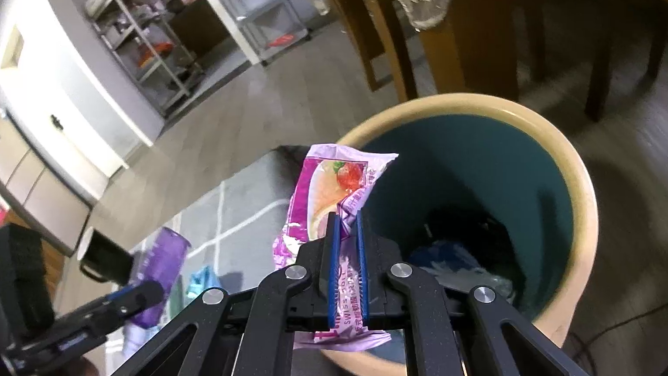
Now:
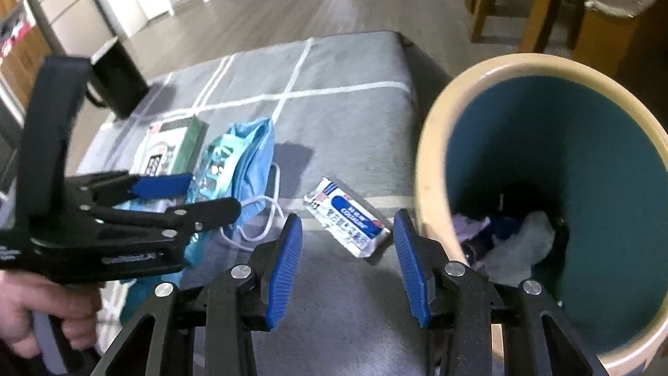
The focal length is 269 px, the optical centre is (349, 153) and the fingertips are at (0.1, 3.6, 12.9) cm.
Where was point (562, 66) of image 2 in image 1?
[397, 115]
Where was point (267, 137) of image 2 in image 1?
[211, 278]
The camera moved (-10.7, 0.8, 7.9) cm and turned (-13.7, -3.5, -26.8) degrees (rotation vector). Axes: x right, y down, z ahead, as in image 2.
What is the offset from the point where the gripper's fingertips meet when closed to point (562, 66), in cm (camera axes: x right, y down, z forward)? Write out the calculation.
Same point in image 1: (397, 115)
Lens distortion: too large to triangulate
Depth ≈ 18.0 cm
Right of the camera ≈ 19.5 cm
Down from the camera ≈ -8.0 cm
From the fingertips = (right, down, depth) - fingertips = (19.5, -8.0, 18.0) - (0.1, 3.6, 12.9) = (19.4, -11.6, 5.1) cm
Would closing now pinch that exact spot? no
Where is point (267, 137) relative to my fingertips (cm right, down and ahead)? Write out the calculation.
Same point in image 1: (211, 278)
Lens distortion: too large to triangulate
Depth ≈ 18.9 cm
Right of the camera ≈ -6.0 cm
Down from the camera ≈ -1.1 cm
From the fingertips = (right, down, depth) - fingertips = (-6.0, -1.1, 18.9) - (0.1, 3.6, 12.9) = (-6.1, -4.7, 6.0) cm
Would closing now pinch that exact spot? no
